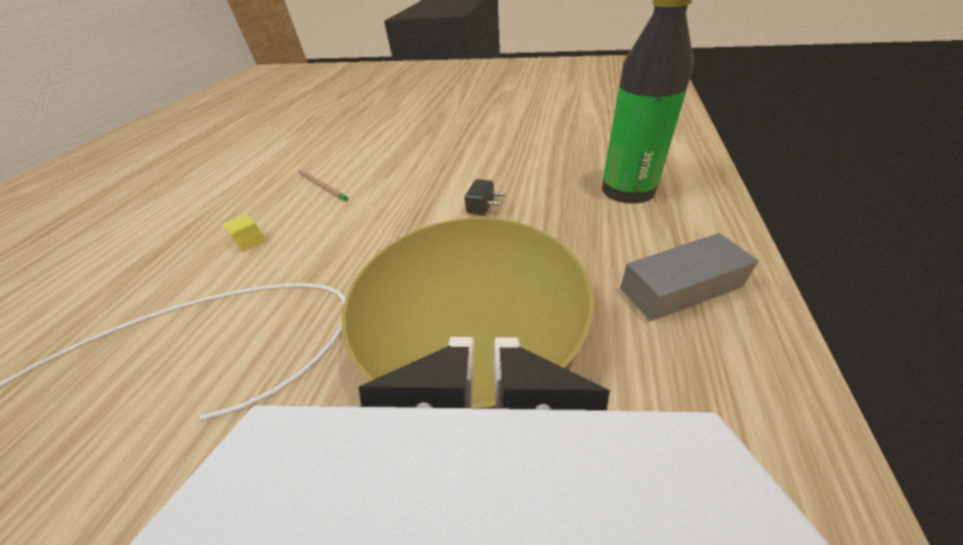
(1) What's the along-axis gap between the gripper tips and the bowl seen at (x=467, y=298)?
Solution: It's 6 inches.
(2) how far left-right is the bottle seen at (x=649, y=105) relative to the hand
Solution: Around 6 inches right.
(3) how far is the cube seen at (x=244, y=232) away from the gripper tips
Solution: Something like 14 inches.
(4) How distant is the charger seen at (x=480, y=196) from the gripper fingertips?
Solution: 10 inches away.
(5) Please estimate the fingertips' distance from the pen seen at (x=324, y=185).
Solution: Something like 16 inches.
